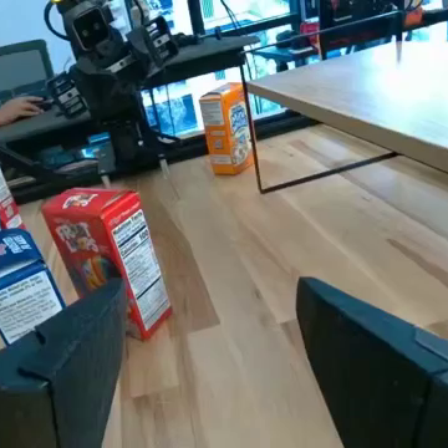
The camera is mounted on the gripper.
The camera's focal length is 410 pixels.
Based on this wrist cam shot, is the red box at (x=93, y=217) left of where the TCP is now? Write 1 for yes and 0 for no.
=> 1
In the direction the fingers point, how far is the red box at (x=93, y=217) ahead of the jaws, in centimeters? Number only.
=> 17.7
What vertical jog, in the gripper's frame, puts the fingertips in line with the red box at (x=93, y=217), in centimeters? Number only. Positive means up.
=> -4.1
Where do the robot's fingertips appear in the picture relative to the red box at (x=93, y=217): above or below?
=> below
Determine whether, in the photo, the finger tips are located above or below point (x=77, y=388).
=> above
